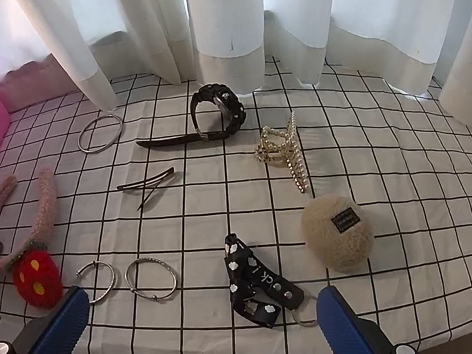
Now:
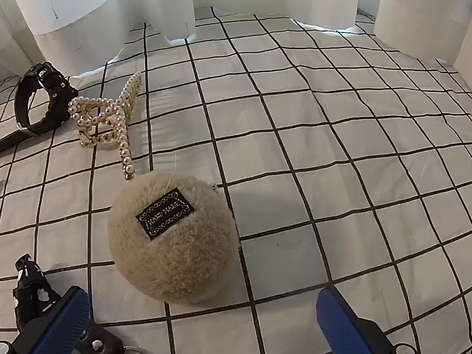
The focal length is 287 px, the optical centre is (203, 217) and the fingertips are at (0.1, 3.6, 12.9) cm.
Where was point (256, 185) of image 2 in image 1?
[372, 208]
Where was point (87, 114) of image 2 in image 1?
[271, 140]
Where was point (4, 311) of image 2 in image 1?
[197, 274]
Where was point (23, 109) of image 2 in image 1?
[193, 114]
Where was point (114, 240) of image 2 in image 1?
[315, 231]
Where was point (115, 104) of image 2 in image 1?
[292, 139]
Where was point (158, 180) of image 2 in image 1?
[340, 200]
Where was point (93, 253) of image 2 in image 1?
[280, 237]
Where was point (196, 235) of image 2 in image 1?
[362, 233]
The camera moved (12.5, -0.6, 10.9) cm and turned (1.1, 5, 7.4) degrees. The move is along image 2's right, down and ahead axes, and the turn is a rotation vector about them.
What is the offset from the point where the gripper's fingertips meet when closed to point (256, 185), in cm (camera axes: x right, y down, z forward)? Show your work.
In image 1: (372, 208)
Lens distortion: too large to triangulate
Estimated depth ≈ 18.4 cm
Right of the camera = (x - centre x) · depth / focal length = (256 - 203) · 18.4 / 287 = 3.4 cm
Down from the camera = (y - centre y) · depth / focal length = (185 - 217) · 18.4 / 287 = -2.1 cm
From the fingertips = (right, down, depth) - fingertips = (3.4, -2.1, 18.4) - (0.1, 3.6, 12.9) = (3.3, -5.7, 5.5) cm
Would closing now pinch that exact spot? no
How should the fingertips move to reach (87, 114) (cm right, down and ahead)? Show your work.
In image 1: (271, 140)
Lens distortion: too large to triangulate
Estimated depth ≈ 20.8 cm
Right of the camera ≈ -9.3 cm
Down from the camera ≈ -8.3 cm
From the fingertips = (right, down, depth) - fingertips = (-9.3, -8.3, 20.8) - (0.1, 3.6, 12.9) = (-9.4, -11.9, 7.9) cm
Would closing now pinch that exact spot? no
